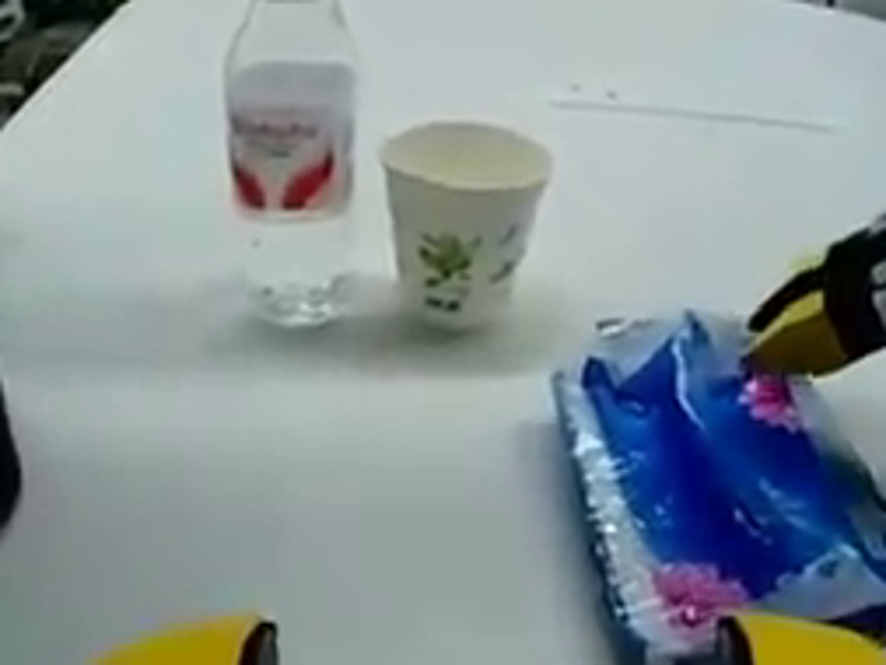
the blue plastic packet camera depth - 24 centimeters.
the paper cup grip opening - 6 centimeters.
the paper cup tip-to-tip length - 10 centimeters.
